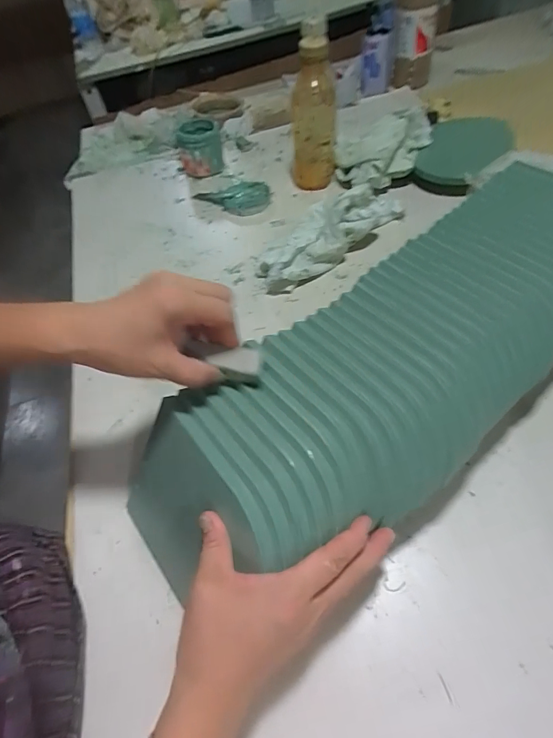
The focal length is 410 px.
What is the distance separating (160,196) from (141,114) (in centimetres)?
36.1

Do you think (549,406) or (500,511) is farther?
(549,406)

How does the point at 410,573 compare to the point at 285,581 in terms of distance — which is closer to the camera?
the point at 285,581

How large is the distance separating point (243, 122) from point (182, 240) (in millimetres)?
416

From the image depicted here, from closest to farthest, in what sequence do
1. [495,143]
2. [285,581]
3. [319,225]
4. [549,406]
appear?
1. [285,581]
2. [549,406]
3. [319,225]
4. [495,143]

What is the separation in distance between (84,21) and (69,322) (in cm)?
149.8

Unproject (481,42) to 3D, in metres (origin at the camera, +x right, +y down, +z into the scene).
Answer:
(0.559, -0.890, 1.127)

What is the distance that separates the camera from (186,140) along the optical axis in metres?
0.752

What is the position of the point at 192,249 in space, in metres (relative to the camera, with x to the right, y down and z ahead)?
(-0.140, -0.199, 0.691)

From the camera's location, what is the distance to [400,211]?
0.645 meters

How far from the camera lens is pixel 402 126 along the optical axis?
25.47 inches

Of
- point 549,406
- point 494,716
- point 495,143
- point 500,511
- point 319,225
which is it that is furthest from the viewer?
point 495,143

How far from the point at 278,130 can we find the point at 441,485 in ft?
2.573

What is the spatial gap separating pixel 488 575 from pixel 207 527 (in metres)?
0.248

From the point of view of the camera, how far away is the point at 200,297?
12.12 inches

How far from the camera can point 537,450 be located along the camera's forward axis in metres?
0.420

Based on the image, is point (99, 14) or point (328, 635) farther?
point (99, 14)

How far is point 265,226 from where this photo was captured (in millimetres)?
683

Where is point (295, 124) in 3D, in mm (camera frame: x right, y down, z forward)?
(30, -383, 647)

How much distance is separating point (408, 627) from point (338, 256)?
455 millimetres

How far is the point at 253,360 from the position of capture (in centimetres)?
34.4

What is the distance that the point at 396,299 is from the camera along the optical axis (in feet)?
1.276

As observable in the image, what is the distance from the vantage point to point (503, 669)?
1.036 feet
